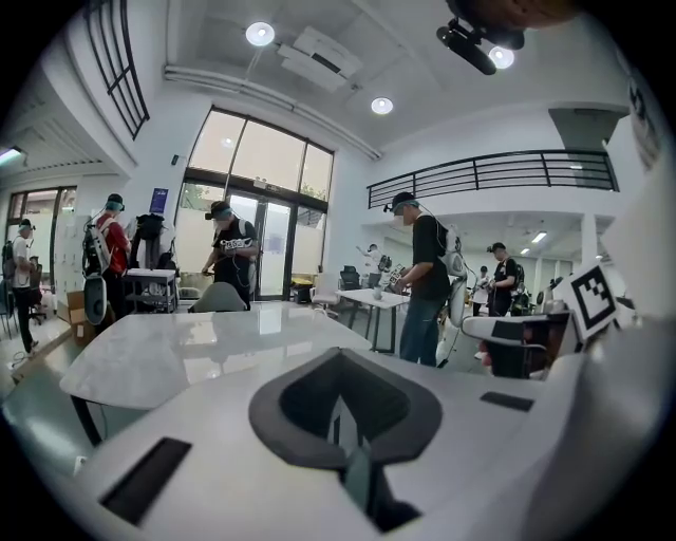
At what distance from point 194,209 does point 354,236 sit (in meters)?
4.16

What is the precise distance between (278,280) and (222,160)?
10.379 ft

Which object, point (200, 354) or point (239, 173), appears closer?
point (200, 354)

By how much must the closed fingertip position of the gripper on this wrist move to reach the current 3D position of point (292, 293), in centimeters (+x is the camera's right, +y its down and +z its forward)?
(-119.7, 55.5, 396.8)

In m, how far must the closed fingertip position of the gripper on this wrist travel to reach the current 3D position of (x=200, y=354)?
0.65

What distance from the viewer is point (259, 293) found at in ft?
11.80

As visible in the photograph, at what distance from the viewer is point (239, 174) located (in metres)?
2.98

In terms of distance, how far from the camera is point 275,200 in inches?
140.80

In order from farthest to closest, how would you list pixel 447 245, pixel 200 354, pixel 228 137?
pixel 228 137 → pixel 447 245 → pixel 200 354

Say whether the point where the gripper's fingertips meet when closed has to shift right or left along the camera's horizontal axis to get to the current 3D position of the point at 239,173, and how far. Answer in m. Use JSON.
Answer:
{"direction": "left", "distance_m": 2.238}

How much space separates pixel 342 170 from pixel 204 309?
4.85m

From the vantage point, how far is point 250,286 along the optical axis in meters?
1.58

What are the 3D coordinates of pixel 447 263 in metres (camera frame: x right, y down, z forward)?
(0.790, -0.047, 1.012)

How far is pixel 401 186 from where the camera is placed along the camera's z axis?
4.04 meters

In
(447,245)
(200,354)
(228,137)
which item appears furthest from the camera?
(228,137)

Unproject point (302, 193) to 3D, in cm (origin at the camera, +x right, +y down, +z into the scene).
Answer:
(-92.6, -204.3, 397.4)

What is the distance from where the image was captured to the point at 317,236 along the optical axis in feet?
14.70

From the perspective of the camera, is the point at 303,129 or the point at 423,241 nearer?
the point at 423,241

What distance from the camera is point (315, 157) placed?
414.0 cm

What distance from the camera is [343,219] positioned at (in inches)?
178.40

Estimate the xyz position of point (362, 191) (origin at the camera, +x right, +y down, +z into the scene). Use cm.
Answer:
(84.0, -258.5, 490.2)

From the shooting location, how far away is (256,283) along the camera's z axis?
3.53 metres

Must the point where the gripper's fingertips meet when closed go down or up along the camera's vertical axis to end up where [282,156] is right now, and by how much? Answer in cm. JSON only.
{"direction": "up", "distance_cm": 302.7}

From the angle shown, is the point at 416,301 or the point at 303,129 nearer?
the point at 416,301

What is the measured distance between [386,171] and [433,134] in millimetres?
1820

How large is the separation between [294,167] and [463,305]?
4.62 meters

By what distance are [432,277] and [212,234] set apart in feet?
12.73
